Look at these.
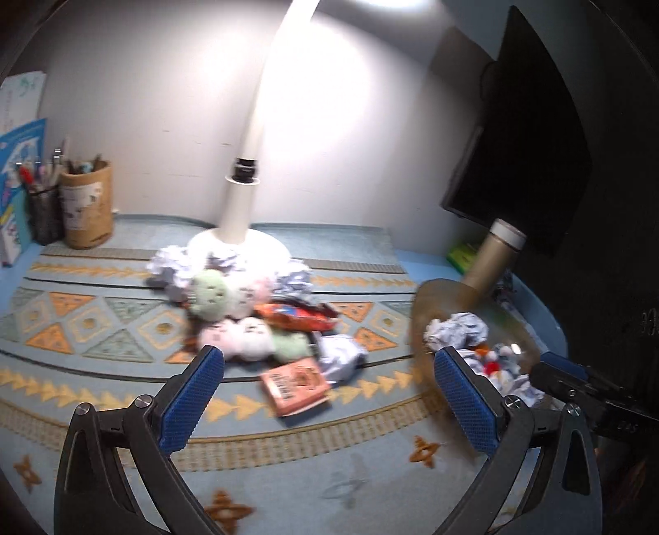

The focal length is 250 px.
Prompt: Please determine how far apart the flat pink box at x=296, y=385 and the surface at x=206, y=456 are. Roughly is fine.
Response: 11 centimeters

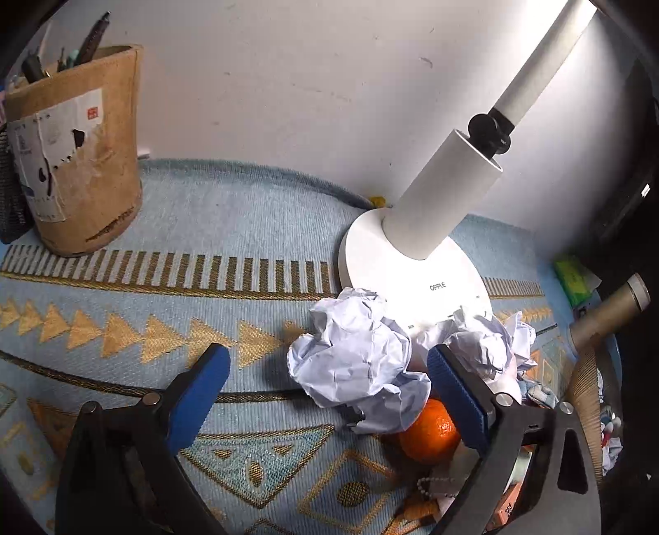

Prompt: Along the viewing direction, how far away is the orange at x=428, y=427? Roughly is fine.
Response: 10 centimeters

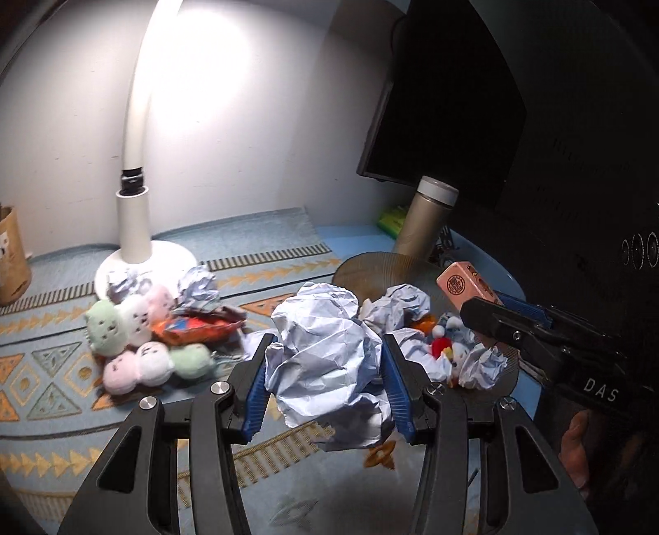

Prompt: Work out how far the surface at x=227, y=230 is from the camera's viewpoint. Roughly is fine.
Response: 43 centimeters

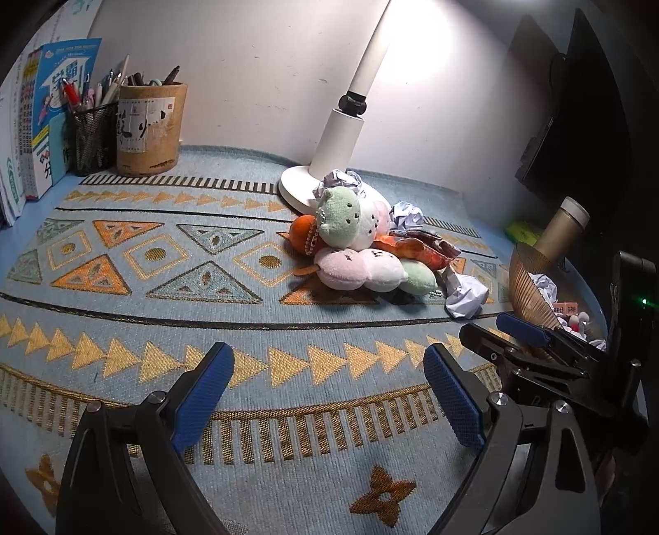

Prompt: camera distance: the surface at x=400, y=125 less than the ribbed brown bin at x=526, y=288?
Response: no

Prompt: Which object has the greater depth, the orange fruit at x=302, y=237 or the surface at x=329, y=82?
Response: the surface at x=329, y=82

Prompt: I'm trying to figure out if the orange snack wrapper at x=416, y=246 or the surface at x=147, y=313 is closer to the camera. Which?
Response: the surface at x=147, y=313

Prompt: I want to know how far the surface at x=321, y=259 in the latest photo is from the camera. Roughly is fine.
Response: 20 centimeters

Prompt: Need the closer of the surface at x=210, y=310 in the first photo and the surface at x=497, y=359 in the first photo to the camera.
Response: the surface at x=210, y=310 in the first photo

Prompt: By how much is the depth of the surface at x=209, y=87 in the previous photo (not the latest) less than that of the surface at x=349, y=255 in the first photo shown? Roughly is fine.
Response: 22 centimeters

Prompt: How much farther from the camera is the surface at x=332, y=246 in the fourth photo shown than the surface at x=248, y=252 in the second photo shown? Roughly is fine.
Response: 4 centimeters

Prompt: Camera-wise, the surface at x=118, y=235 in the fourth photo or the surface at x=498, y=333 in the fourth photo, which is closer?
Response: the surface at x=118, y=235 in the fourth photo

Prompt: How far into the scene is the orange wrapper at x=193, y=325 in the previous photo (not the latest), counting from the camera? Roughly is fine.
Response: 21 centimeters

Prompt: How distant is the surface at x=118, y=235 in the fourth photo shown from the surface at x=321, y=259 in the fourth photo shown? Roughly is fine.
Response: 19 centimeters

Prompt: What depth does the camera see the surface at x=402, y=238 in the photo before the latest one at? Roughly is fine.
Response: 43 centimeters

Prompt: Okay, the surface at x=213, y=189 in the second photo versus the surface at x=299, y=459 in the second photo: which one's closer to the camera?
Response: the surface at x=299, y=459 in the second photo

